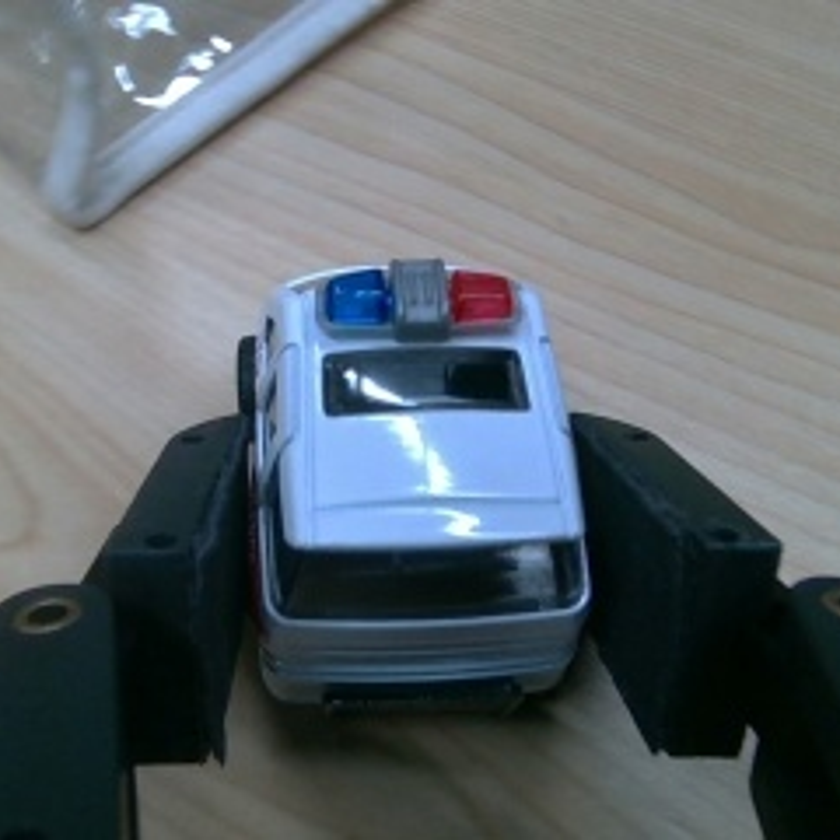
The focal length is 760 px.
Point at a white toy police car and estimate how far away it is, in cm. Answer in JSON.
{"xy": [421, 568], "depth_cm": 7.6}
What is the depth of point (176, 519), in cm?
7.3
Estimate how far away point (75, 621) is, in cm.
6.4
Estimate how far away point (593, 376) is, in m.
0.129
